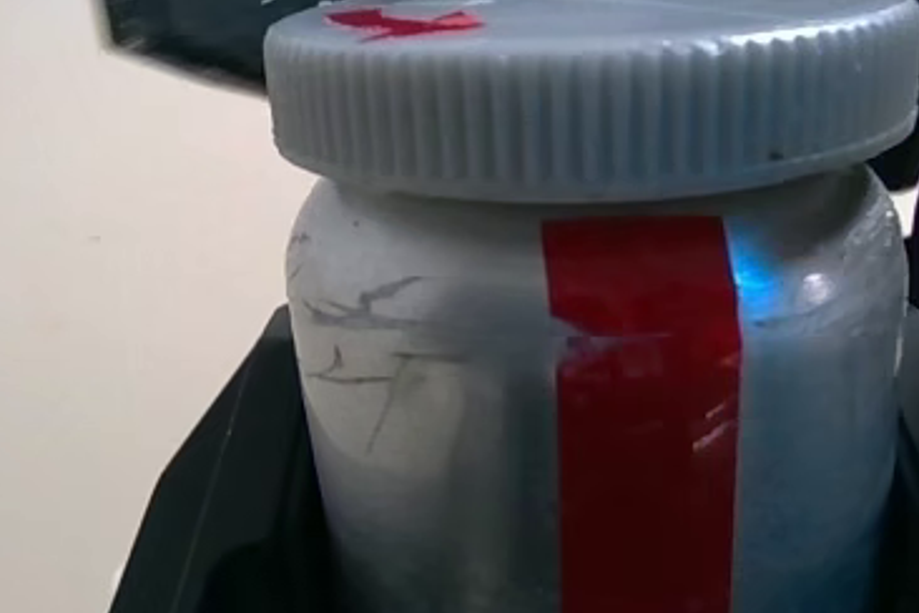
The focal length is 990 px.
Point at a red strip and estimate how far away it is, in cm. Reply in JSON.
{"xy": [649, 370], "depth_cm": 7.0}
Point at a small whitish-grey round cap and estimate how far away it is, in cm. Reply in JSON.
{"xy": [606, 86], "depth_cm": 6.7}
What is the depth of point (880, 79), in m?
0.075
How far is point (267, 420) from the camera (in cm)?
9.2
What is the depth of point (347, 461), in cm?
8.1
